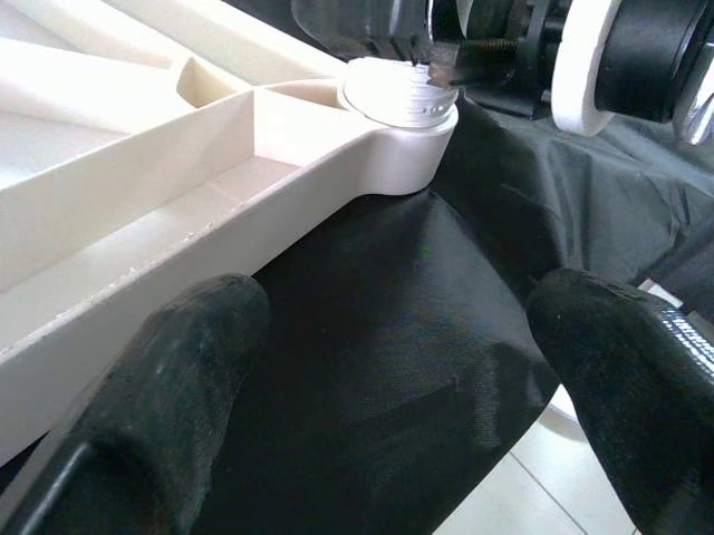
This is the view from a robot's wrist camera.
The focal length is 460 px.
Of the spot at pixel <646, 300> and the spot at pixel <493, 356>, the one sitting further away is the spot at pixel <493, 356>.
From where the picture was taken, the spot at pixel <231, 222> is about 13.5 centimeters away.
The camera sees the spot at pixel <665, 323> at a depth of 6.8 centimeters.
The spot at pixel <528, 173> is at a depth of 26.8 centimeters.
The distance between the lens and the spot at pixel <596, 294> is 8.1 centimeters.
